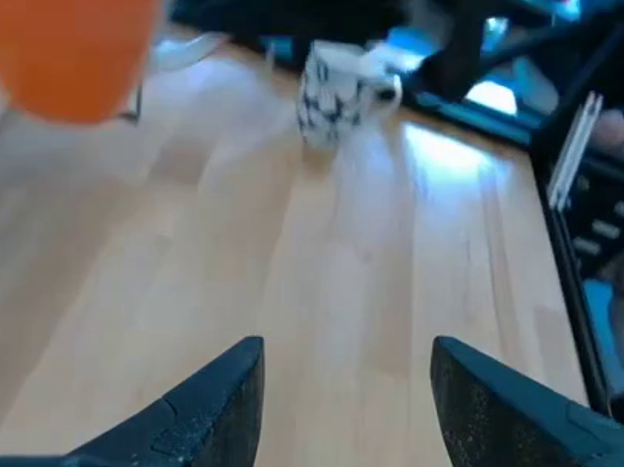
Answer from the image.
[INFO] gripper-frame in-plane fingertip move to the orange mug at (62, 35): Left: 10.7 cm and up: 7.6 cm
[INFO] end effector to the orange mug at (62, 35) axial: 12.3 cm
